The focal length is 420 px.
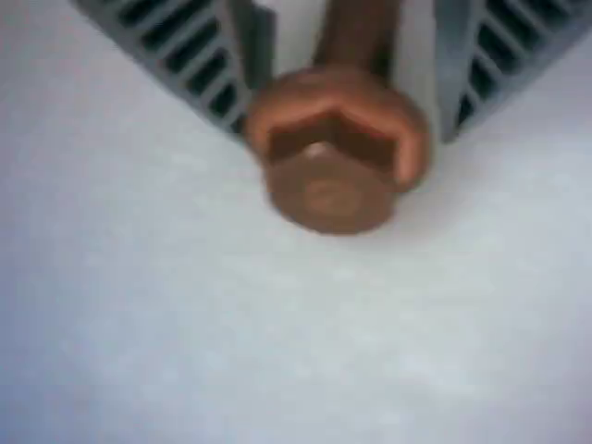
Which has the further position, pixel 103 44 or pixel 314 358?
pixel 314 358

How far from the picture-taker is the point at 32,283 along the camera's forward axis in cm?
15.2

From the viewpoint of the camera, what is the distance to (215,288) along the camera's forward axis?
15.5 cm

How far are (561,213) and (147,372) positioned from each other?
16.7cm

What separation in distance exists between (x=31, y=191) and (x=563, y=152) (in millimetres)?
174

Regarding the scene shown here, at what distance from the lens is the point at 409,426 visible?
0.611 feet

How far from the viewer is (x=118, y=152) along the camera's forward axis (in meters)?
0.133

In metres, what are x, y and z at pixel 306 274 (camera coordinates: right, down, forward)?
(0.004, 0.019, 0.153)

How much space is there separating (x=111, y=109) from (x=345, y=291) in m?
0.100

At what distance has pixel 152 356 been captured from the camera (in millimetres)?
168

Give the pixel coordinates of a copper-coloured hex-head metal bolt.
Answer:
[338, 153]

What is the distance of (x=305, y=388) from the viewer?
177mm

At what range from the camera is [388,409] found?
0.182 metres

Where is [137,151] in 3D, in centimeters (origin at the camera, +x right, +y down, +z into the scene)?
(-5.0, -2.2, 13.3)

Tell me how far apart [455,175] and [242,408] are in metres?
0.129

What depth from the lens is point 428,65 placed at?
0.124 metres
